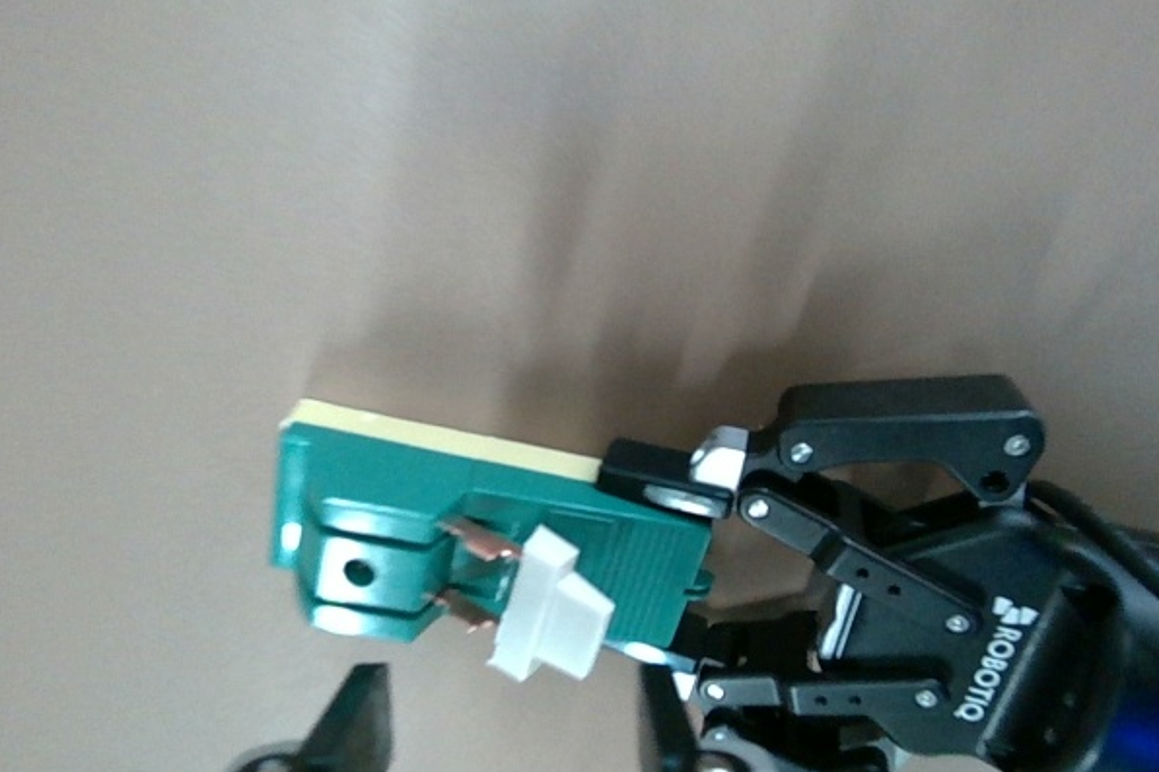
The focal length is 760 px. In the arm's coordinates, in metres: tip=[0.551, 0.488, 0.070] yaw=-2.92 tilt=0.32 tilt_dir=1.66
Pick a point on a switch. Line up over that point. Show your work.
Switch: pixel (450, 531)
Where the gripper would land: (517, 657)
Offset right in the picture: about -0.018 m
Offset up in the picture: about 0.021 m
Picture right, in the arm's axes = (cos(yaw), sin(yaw)) = (cos(-2.92), sin(-2.92)) = (-0.976, -0.220)
Picture up, in the arm's axes = (-sin(yaw), cos(yaw)) = (0.220, -0.976)
Move = offset right * picture right + offset up * picture up = -0.018 * (-0.976, -0.220) + 0.021 * (0.220, -0.976) = (0.022, -0.017) m
Goal = tip + move = (0.551, 0.488) + (0.022, -0.017) = (0.573, 0.471) m
Length of the move = sqrt(0.022^2 + (-0.017)^2) = 0.028 m
Lined up to begin with (within 0.02 m)? 0.028 >= 0.02, so no
